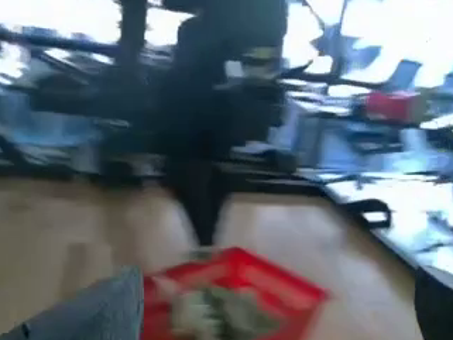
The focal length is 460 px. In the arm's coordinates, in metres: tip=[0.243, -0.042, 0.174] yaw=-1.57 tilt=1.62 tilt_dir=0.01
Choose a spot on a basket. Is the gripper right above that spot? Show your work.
Basket: pixel (227, 319)
Going straight down, the gripper lands: below the image
Gap right in the image ≈ 0.001 m
Gap up in the image ≈ 0.210 m
Image right, in the arm's axes = (cos(yaw), sin(yaw)) = (cos(-1.57), sin(-1.57)) = (0.001, -1.000)
Image up, in the arm's axes = (-sin(yaw), cos(yaw)) = (1.000, 0.001)
Move = gap right × image right + gap up × image up = 0.001 × (0.001, -1.000) + 0.210 × (1.000, 0.001) = (0.210, -0.001) m
Goal = tip + move = (0.243, -0.042) + (0.210, -0.001) = (0.453, -0.043) m
Length of the move = √(0.210² + (-0.001)²) = 0.210 m
Lined up (within 0.02 m)? 0.210 ≥ 0.02, so no
